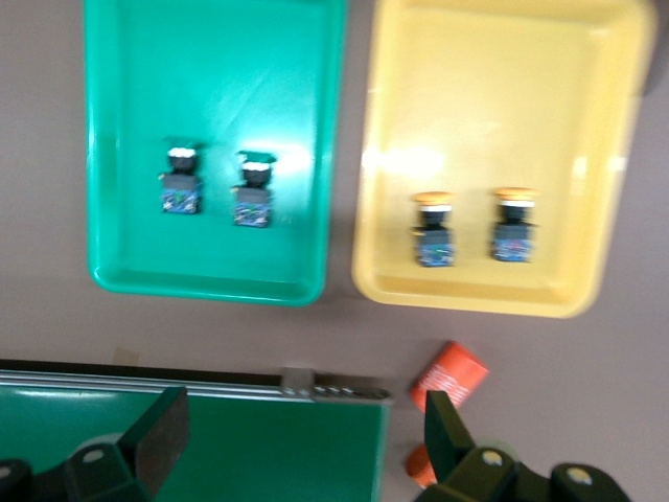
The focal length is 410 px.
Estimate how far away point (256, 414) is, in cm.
41.2
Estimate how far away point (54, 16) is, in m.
0.410
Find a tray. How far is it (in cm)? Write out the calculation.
Location: (231, 75)
Edge pixels: (88, 152), (331, 152)
Size in the image = 331 − 88 = 243 px
Real size ≈ 25.0 cm
Distance from the camera = focal length × real size / size in the image = 410 × 25.0 / 243 = 42.2 cm
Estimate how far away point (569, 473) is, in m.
0.097
